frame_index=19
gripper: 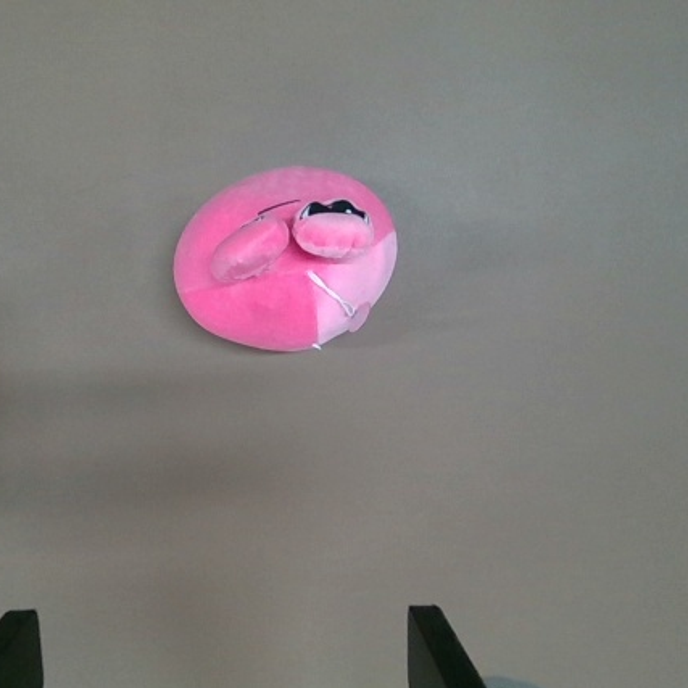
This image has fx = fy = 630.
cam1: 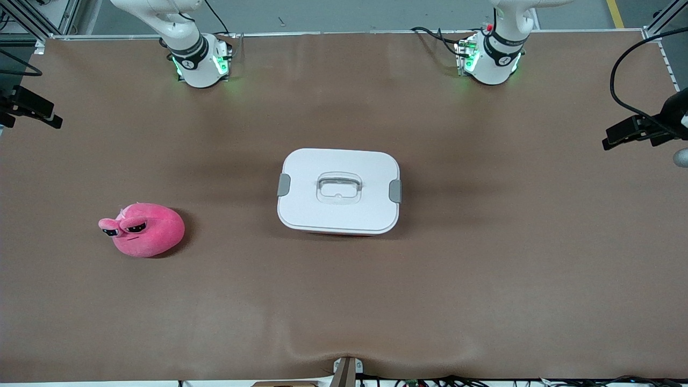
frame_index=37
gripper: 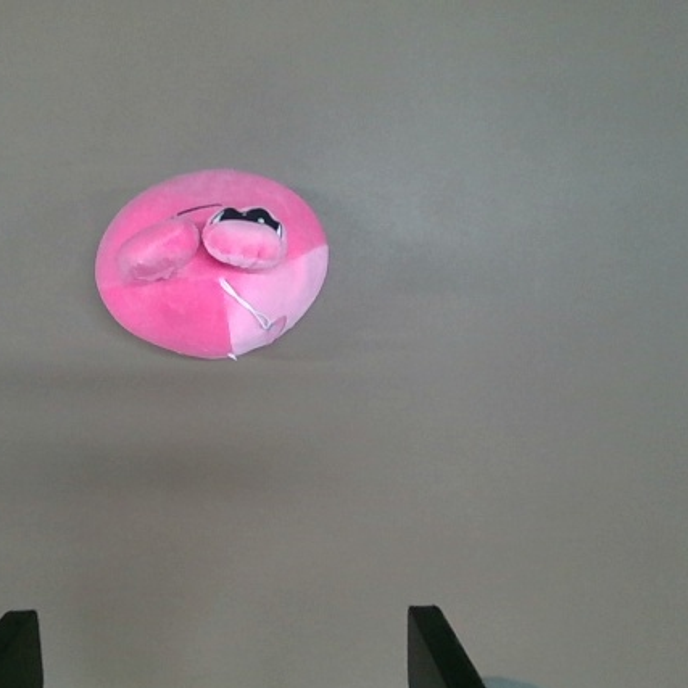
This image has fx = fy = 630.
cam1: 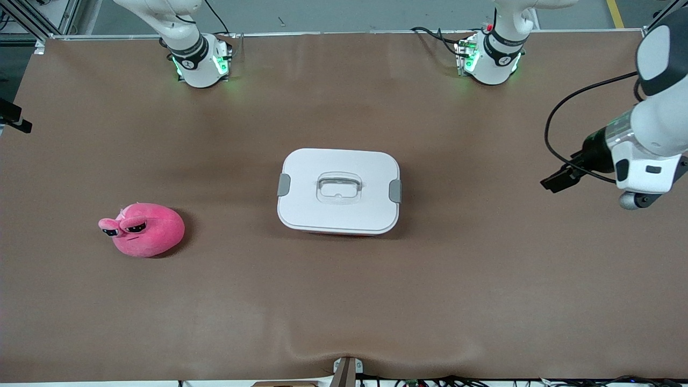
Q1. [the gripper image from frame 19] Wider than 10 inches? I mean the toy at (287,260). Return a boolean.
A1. False

